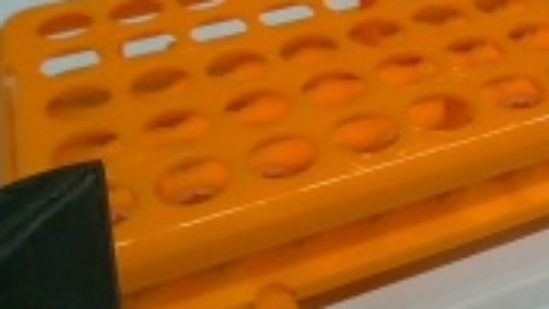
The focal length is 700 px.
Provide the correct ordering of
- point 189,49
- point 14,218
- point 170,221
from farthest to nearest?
1. point 189,49
2. point 170,221
3. point 14,218

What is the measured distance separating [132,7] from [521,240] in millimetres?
152

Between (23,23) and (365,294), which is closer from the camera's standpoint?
(365,294)

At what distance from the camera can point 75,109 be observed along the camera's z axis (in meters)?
0.21

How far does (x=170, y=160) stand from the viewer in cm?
18.5

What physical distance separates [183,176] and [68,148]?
3.4 cm

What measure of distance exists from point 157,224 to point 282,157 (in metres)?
0.04

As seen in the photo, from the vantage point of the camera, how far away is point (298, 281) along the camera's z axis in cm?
18.6

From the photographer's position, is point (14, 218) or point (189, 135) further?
point (189, 135)

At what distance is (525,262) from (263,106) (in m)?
0.09

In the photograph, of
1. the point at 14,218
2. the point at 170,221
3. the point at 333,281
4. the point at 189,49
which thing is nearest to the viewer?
the point at 14,218

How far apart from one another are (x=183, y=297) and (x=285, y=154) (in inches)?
1.76

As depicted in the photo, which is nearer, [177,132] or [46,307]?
[46,307]

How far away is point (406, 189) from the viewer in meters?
0.17

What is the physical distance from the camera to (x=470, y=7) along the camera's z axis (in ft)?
0.74

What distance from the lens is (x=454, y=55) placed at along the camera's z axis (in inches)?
8.10

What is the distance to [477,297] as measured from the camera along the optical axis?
0.20m

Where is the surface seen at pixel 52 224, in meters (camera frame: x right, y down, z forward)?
(-0.023, 0.008, 0.079)

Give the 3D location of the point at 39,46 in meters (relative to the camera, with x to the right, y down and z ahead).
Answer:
(-0.071, -0.034, 0.230)

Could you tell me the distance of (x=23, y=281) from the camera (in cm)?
7.5

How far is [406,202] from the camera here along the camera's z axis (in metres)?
0.18

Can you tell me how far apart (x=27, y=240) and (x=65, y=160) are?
12.0 cm

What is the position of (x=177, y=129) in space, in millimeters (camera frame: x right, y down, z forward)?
(-26, -7, 198)
